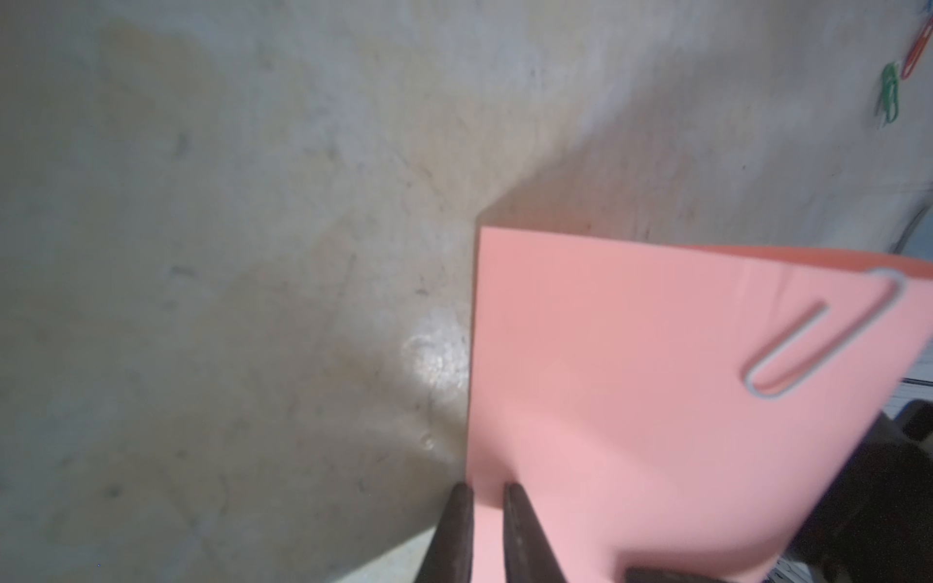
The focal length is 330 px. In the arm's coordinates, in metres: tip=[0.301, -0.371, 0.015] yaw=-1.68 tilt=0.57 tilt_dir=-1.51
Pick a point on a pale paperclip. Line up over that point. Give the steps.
Pale paperclip: at (825, 335)
Where the gripper would land: (478, 493)
Offset right in the image ≈ 0.075 m
Offset up in the image ≈ 0.045 m
Image right, in the arm's axes = (cos(yaw), sin(yaw)) = (cos(-1.68), sin(-1.68)) = (-0.109, -0.994)
Image up, in the arm's axes = (-sin(yaw), cos(yaw)) = (0.994, -0.109)
Move = offset right × image right + offset up × image up = 0.075 × (-0.109, -0.994) + 0.045 × (0.994, -0.109) = (0.037, -0.079) m
Goal = tip + move = (0.301, -0.371) + (0.037, -0.079) = (0.338, -0.450) m
Distance to move = √(0.037² + (-0.079)²) = 0.087 m
Already lined up (within 0.02 m)? 0.087 ≥ 0.02, so no
